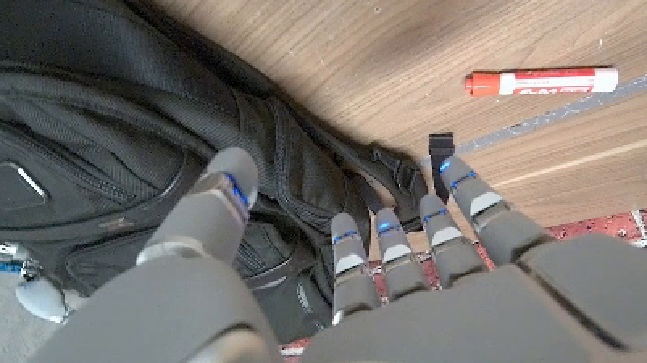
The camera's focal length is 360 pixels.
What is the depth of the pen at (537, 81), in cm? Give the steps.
Physical size ≈ 12.5 cm
Endpoints: (463, 84), (618, 78)
Size in the image = √((618 − 463)² + (84 − 78)²) = 155 px
Depth = focal length × physical size / size in the image = 360 × 12.5 / 155 = 29.0 cm
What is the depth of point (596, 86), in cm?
30.0
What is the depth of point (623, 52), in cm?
29.0
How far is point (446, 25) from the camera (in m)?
0.279
